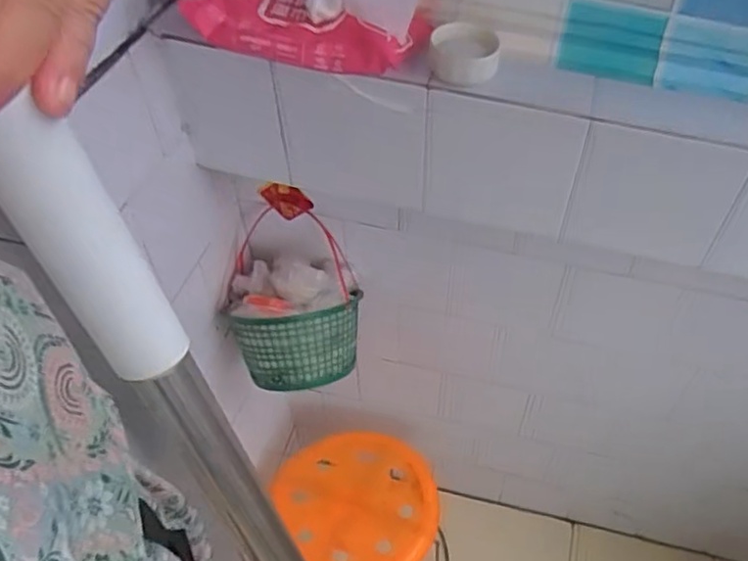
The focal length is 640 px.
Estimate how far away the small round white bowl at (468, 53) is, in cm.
56.3
